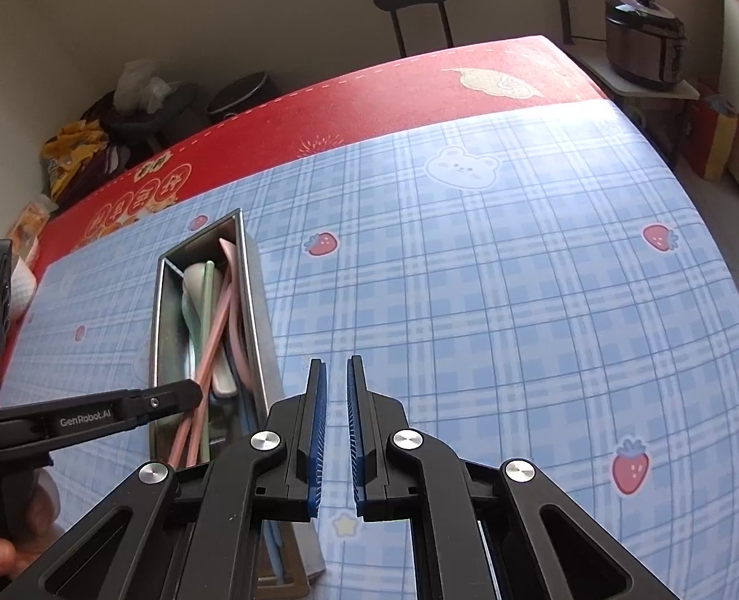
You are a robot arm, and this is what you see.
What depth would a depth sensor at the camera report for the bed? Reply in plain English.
I can't answer that: there isn't a bed in the photo.

Where in the image do you see the long steel utensil tray, and how far from the camera (in inches)?
(262, 331), 8.9 inches

